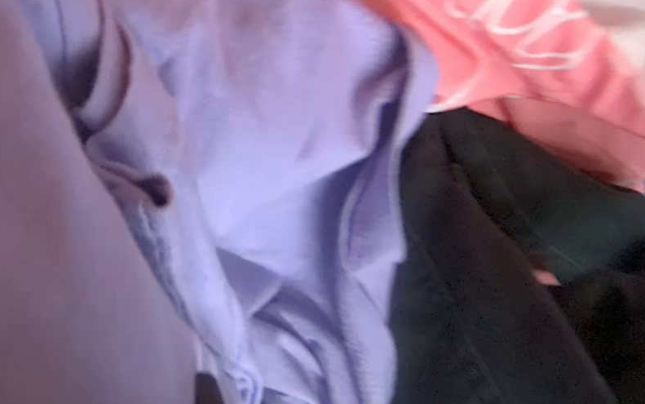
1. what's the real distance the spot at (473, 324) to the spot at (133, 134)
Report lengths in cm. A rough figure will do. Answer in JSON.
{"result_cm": 17}
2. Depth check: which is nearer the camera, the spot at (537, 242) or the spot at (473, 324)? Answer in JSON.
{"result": "spot at (473, 324)"}
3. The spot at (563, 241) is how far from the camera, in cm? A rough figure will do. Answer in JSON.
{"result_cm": 32}
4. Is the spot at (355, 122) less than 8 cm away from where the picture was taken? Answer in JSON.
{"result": false}
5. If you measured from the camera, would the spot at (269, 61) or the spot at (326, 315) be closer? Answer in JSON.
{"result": "spot at (269, 61)"}
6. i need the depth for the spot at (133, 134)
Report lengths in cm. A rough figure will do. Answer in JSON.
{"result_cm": 12}
